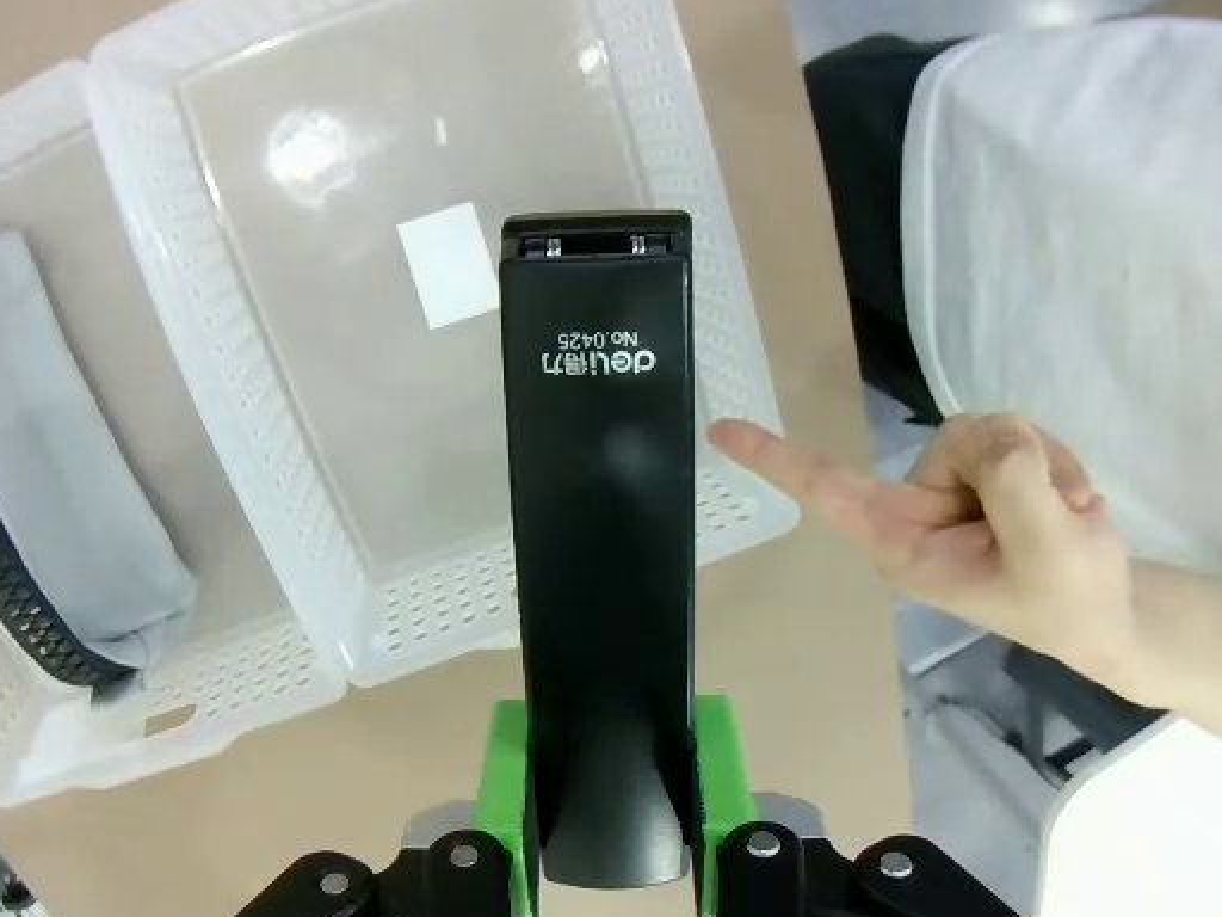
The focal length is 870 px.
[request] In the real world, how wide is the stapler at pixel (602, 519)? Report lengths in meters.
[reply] 0.025 meters, roughly.
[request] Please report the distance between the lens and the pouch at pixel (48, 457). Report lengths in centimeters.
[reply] Close to 34.1 centimeters.
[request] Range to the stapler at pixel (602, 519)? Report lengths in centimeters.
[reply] Estimated at 12.2 centimeters.
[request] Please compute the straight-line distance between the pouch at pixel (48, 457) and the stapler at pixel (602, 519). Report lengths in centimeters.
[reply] I'd say 33.7 centimeters.
